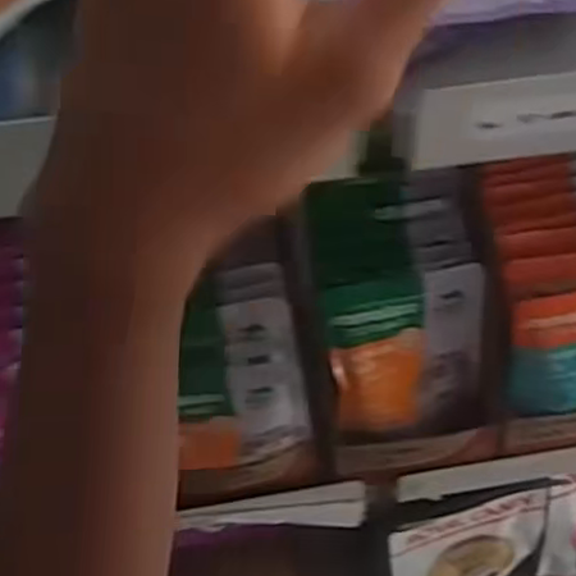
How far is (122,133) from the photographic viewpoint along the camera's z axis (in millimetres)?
224

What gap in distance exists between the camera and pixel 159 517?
33.5 cm

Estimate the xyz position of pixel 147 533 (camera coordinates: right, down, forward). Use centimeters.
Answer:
(-5.5, 9.7, 33.2)

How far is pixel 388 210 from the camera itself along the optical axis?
0.484 m

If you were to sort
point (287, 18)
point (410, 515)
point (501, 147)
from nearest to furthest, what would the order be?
1. point (287, 18)
2. point (501, 147)
3. point (410, 515)

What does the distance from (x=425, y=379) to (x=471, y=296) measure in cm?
6.0

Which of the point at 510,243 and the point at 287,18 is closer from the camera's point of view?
the point at 287,18

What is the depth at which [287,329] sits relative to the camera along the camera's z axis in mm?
455

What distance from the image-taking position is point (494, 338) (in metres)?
0.477

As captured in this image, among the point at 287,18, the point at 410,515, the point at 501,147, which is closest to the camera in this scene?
the point at 287,18

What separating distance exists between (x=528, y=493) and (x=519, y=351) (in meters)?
0.263

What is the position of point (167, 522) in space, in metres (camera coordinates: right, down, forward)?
(-0.049, 0.096, 0.343)

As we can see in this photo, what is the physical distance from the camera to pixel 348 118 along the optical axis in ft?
0.735

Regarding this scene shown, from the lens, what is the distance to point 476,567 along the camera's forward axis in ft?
2.285

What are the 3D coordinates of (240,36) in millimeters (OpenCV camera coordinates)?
(-11, -60, 207)

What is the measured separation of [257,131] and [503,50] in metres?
0.143

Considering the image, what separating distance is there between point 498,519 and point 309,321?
1.025 feet

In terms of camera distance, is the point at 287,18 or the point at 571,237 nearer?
the point at 287,18

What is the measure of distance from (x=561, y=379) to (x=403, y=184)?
5.77 inches

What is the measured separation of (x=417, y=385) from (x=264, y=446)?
0.096 metres

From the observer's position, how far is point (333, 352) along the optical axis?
0.460 meters

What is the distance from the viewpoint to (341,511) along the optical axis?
52.6cm

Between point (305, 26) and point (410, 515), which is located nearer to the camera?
point (305, 26)
